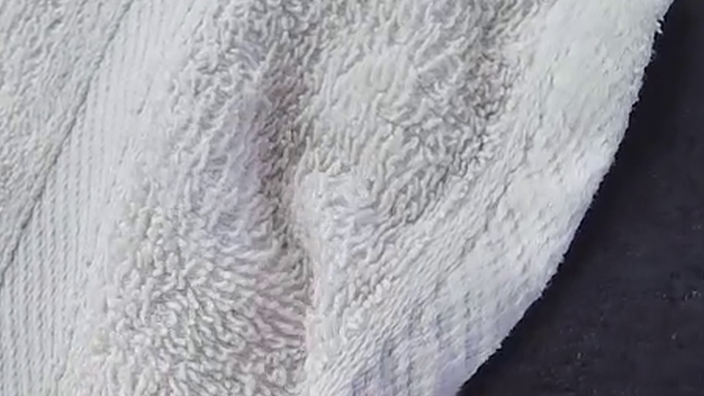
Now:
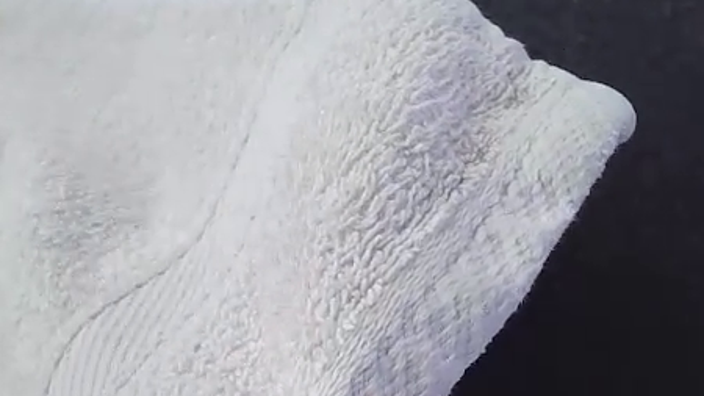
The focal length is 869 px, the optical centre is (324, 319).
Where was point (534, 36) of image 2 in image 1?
out of view
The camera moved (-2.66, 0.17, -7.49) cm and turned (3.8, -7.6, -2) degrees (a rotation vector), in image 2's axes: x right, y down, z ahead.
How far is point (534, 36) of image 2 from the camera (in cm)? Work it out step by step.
In image 1: out of view, so can't triangulate
Estimated depth: about 21.7 cm
